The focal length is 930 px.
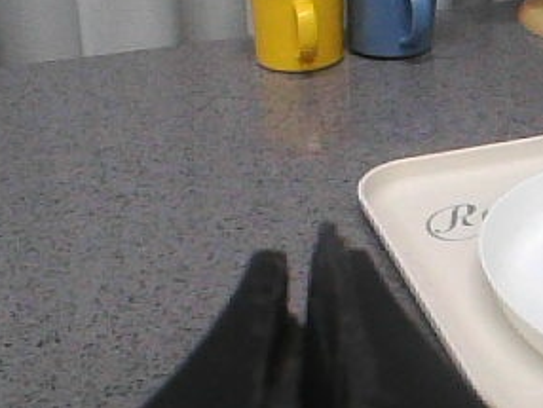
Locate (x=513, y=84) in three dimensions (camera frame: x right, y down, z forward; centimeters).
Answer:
(16.8, -8.3, 63.5)

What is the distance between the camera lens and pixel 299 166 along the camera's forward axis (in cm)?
54.9

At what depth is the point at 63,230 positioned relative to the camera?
500 millimetres

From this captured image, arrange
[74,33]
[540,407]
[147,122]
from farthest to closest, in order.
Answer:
1. [74,33]
2. [147,122]
3. [540,407]

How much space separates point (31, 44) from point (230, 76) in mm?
174

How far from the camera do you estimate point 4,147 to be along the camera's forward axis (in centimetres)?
60.6

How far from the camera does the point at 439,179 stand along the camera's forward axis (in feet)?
1.682

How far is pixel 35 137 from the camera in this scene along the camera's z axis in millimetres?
615

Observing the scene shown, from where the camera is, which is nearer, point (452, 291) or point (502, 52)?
point (452, 291)

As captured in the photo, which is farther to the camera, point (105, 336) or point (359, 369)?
point (105, 336)

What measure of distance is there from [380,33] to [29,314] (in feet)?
1.185

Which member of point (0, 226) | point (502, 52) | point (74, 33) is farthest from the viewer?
point (74, 33)

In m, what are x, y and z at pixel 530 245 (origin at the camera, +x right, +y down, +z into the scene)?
(0.123, 0.020, 0.442)

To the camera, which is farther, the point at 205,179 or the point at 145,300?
the point at 205,179

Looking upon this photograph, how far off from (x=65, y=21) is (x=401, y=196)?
36.4 centimetres

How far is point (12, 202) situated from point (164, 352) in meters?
0.180

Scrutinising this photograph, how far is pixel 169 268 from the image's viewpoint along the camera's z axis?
0.457m

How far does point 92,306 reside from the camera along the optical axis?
0.434 meters

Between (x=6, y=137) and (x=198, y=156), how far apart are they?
0.451 feet

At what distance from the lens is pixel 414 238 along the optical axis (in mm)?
464

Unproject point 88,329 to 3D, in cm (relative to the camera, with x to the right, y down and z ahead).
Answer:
(-7.9, 5.4, 41.8)

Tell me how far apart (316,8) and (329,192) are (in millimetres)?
193

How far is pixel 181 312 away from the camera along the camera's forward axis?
42.4 cm
